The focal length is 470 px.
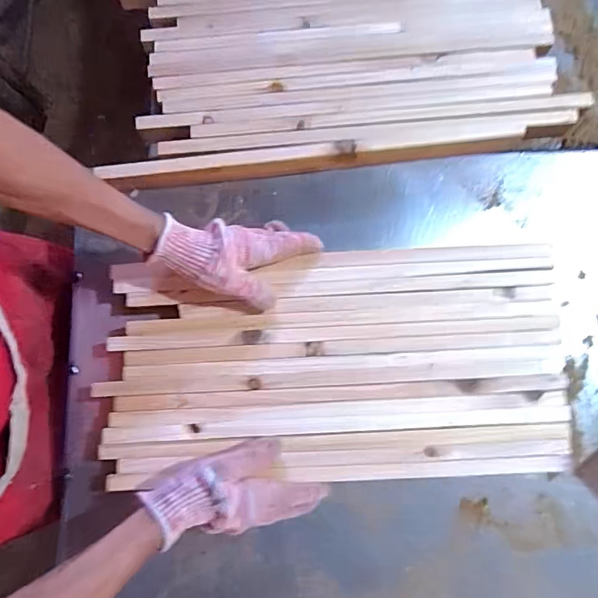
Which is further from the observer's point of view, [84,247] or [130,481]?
[84,247]

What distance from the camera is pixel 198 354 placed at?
1.719 feet

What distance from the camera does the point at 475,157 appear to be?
58.6 cm

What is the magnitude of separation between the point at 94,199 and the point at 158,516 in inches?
11.47

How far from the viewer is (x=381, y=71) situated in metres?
0.573

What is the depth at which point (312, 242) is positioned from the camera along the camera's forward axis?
52.6 cm

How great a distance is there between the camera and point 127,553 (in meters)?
0.396

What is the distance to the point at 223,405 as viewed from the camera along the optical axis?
0.516 metres

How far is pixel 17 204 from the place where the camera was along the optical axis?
38.0 centimetres

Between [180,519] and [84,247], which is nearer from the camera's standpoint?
[180,519]

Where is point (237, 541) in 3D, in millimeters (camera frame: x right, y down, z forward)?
(-69, 272, 528)

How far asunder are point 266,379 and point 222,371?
0.162 ft

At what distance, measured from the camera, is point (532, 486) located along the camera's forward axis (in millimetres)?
545

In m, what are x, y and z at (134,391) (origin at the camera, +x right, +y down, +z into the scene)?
(-0.181, 0.102, 0.517)

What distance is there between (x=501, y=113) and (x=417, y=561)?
0.530 m

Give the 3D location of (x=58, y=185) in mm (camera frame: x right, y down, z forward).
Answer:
(-200, -94, 389)

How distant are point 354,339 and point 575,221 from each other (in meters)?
0.314

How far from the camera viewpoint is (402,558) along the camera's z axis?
0.530 meters

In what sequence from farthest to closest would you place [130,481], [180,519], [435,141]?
[435,141]
[130,481]
[180,519]

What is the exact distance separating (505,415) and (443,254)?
0.188 m

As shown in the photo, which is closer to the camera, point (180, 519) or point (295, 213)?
point (180, 519)

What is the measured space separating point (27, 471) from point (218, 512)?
0.252 meters

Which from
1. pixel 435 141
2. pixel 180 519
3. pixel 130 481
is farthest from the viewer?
pixel 435 141
